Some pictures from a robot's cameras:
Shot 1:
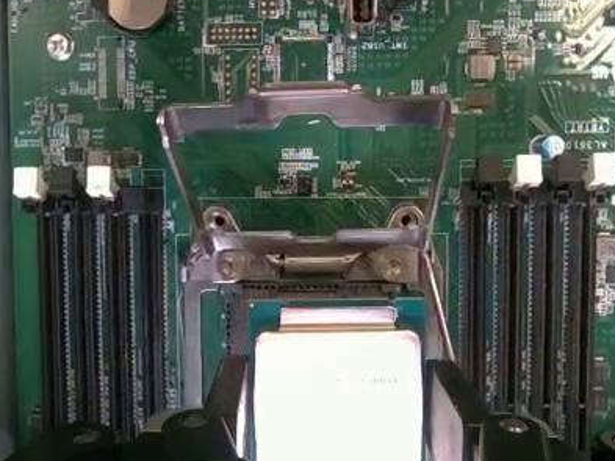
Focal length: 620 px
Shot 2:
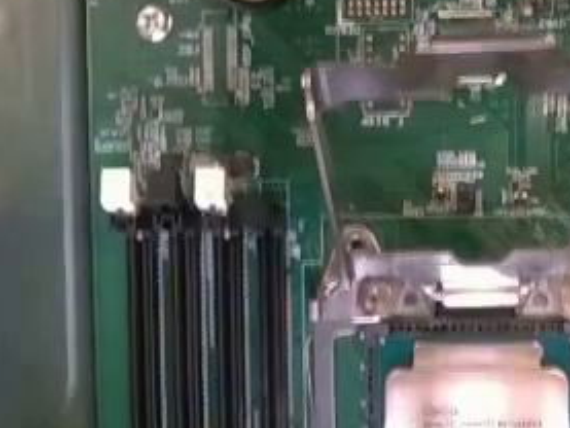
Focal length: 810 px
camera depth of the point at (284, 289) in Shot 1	17.8 cm
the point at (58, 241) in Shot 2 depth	19.3 cm
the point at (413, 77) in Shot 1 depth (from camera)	17.7 cm
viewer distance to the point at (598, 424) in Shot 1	18.7 cm
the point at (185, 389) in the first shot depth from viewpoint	18.4 cm
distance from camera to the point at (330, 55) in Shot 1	17.7 cm
